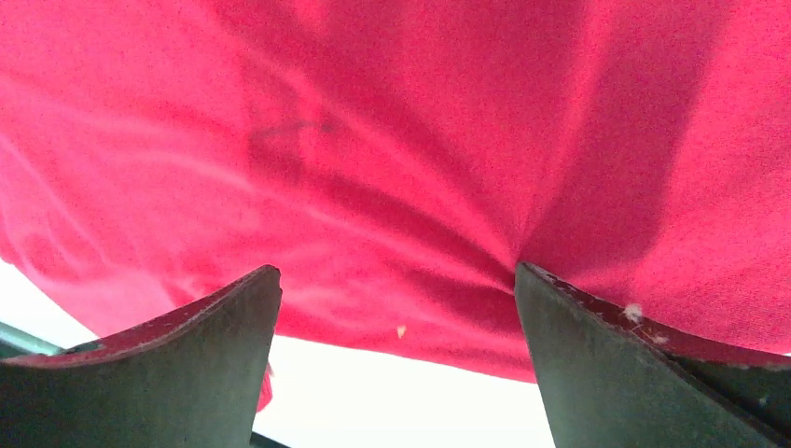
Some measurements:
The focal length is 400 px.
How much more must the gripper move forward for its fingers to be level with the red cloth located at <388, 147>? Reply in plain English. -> Ignoring sideways offset, the red cloth located at <388, 147> is ahead of the fingertips along the tool axis by 33mm.
